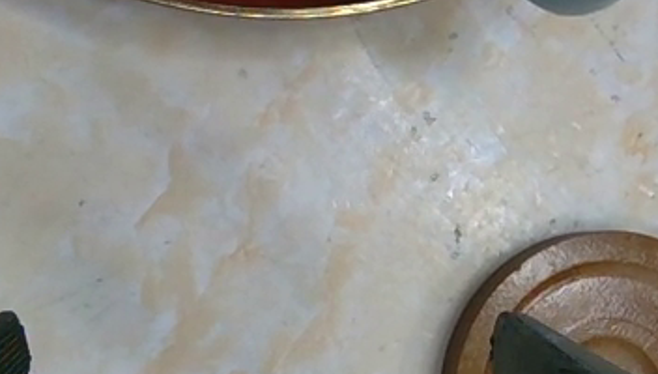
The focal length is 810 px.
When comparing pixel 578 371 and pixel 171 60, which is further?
pixel 171 60

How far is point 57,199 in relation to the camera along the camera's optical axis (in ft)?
0.772

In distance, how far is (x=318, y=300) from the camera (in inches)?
9.93

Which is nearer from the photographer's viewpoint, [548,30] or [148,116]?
[148,116]

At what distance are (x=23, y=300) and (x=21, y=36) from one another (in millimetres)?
79

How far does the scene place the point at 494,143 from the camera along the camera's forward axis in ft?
0.890

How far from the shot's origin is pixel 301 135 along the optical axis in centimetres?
25.5

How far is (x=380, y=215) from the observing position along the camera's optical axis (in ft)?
0.851

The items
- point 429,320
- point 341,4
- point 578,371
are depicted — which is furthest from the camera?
point 429,320

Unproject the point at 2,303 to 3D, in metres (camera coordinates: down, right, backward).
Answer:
(0.034, -0.096, -0.229)

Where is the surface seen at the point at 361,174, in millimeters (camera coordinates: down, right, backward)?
(-3, 10, -259)

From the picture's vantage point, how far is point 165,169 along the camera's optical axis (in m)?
0.244

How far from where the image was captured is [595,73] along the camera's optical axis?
0.282 meters

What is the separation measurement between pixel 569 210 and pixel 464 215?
3.7 centimetres

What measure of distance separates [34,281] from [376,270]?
0.105m

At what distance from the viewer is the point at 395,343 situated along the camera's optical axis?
0.843 feet

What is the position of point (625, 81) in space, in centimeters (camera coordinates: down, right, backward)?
(-3.5, 9.9, -28.5)

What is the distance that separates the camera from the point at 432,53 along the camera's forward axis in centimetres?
26.9

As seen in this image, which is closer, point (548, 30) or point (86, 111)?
point (86, 111)

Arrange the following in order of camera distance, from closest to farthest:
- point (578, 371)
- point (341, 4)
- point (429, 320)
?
point (578, 371)
point (341, 4)
point (429, 320)

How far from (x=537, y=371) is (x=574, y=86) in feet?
0.565

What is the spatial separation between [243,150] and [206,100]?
0.019 m

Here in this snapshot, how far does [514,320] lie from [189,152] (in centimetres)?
13.3
